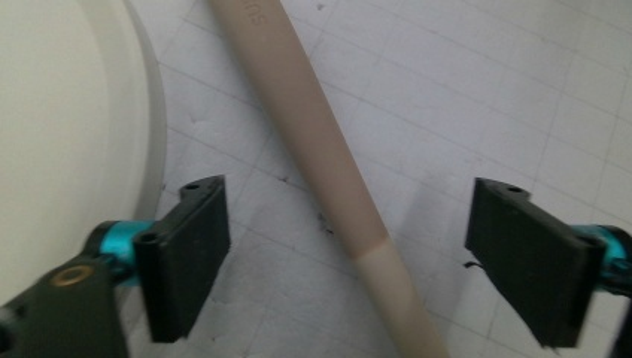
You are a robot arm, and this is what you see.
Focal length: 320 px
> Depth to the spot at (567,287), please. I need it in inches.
I'd estimate 2.4 in.
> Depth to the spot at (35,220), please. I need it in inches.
I'd estimate 3.6 in.
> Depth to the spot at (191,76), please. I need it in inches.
I'd estimate 4.5 in.
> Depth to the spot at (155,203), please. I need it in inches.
I'd estimate 4.1 in.
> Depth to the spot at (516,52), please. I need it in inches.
I'd estimate 5.0 in.
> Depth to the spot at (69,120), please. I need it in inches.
I'd estimate 3.8 in.
